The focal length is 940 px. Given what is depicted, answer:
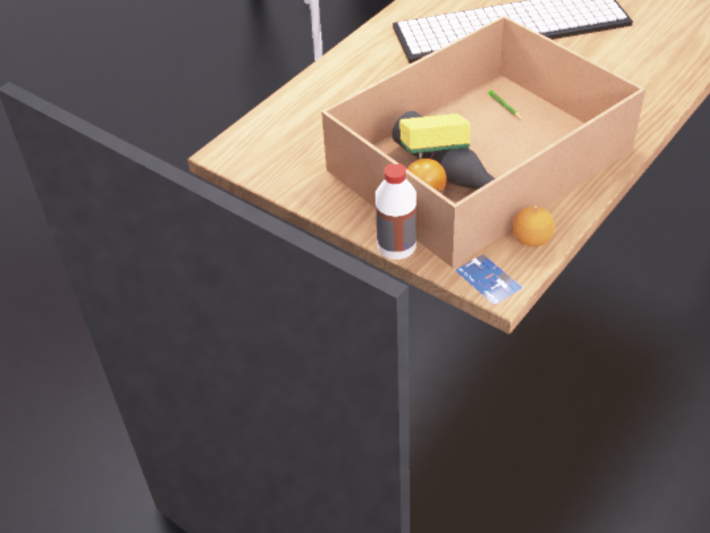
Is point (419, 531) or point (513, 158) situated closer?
point (513, 158)

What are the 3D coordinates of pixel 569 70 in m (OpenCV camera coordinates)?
(0.353, -0.323, 1.567)

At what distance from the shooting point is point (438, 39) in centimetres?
177.6

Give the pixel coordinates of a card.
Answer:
(488,279)

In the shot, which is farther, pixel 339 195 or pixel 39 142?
pixel 339 195

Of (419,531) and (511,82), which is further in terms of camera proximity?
(419,531)

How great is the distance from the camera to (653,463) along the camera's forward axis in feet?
6.707

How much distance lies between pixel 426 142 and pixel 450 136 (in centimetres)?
3.8

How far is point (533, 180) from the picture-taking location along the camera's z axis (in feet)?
4.581

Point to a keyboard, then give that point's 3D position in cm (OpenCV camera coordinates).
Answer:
(532, 12), at (34.1, -48.9, 182.2)

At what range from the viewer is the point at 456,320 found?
2.345 metres

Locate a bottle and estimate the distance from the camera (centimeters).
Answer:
(395, 214), 133.7 centimeters

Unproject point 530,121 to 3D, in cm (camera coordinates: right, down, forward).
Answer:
(29.9, -24.8, 161.2)

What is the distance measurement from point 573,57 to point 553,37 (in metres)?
0.252

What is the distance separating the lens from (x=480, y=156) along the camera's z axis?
5.093ft

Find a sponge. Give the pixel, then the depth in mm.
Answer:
(435,134), 1445 mm

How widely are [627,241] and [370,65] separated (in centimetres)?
106.5

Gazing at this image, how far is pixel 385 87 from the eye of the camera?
152.6 cm

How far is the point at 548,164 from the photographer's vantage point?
55.05 inches

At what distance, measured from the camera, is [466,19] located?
1.818 meters

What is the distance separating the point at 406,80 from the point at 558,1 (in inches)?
18.74
